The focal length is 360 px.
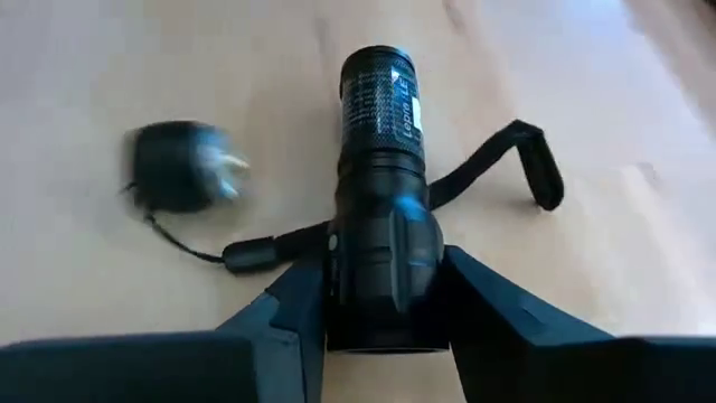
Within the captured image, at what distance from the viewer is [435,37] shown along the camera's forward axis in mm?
163

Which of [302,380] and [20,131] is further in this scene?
[20,131]

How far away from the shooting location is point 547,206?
0.13m

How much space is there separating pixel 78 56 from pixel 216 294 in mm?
112

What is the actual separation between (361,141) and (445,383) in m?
0.07

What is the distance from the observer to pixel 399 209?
0.09m

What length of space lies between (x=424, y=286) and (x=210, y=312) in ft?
0.21

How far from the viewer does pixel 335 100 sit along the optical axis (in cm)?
14.3

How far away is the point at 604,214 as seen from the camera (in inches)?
5.13

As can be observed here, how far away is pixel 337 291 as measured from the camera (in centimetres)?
8.9

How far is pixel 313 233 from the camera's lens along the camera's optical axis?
11.3 cm

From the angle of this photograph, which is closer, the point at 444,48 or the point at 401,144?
the point at 401,144

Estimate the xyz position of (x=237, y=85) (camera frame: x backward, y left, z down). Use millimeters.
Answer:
(-141, 46, -45)

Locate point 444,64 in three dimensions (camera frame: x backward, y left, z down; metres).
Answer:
(-0.157, -0.038, -0.059)

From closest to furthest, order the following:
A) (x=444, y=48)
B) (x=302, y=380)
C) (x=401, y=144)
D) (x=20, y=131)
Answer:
1. (x=302, y=380)
2. (x=401, y=144)
3. (x=20, y=131)
4. (x=444, y=48)

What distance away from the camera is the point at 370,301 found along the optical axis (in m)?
0.08

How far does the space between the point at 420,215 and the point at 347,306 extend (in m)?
0.03
